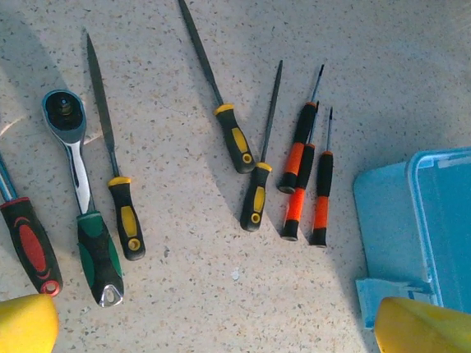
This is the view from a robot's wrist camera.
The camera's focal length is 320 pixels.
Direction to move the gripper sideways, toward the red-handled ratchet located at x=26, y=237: left.
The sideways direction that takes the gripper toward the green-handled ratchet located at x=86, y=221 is left.
